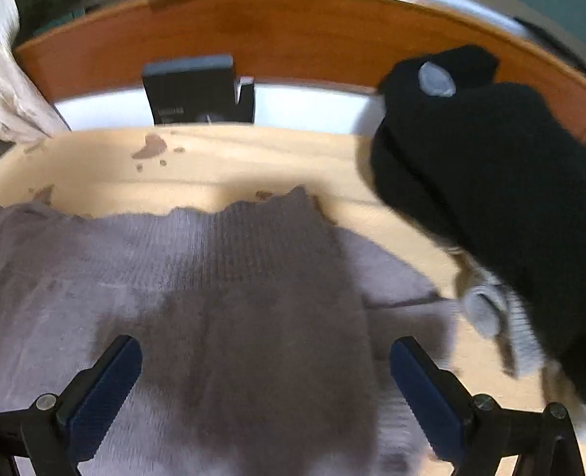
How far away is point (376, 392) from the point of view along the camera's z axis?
0.121 meters

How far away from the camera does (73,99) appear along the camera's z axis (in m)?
0.317

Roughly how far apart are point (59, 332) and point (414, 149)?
0.250 metres

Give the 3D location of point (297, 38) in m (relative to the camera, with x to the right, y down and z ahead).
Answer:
(0.009, -0.195, 0.248)

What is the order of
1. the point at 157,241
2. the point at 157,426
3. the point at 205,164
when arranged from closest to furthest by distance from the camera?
1. the point at 157,426
2. the point at 157,241
3. the point at 205,164

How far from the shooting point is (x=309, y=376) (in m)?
0.129

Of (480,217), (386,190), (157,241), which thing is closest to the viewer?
(480,217)

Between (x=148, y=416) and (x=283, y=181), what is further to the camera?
(x=283, y=181)

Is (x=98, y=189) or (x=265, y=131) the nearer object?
(x=98, y=189)

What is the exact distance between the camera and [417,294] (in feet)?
0.541

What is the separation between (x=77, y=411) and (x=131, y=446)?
0.069 meters

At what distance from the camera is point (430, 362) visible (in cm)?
8.4

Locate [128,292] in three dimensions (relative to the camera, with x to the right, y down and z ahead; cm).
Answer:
(-9.7, 3.2, 15.9)

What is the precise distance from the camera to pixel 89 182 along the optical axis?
24.6 cm

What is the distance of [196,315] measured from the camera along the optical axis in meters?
0.151

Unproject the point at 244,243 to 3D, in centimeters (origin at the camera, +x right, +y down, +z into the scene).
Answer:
(-3.0, 0.3, 18.8)

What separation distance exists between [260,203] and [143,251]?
87mm

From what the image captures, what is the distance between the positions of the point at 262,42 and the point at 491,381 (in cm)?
33.7

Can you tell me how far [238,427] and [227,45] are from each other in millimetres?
321

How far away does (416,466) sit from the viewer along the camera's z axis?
0.321 ft

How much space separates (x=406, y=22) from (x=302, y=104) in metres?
0.146

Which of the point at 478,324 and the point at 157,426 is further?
the point at 478,324

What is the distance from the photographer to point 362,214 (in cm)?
22.7
